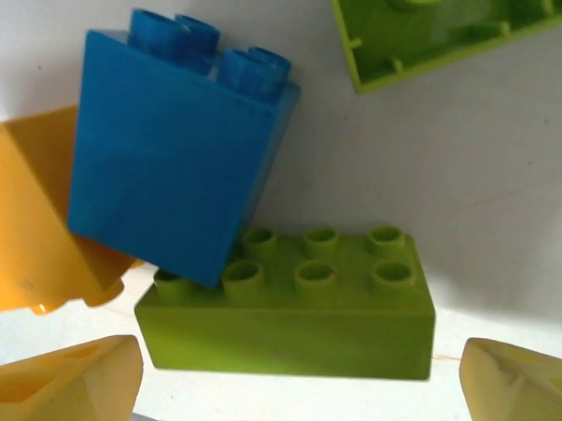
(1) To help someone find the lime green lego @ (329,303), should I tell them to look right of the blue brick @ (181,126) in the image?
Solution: Yes
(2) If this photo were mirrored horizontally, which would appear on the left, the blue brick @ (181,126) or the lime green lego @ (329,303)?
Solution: The lime green lego
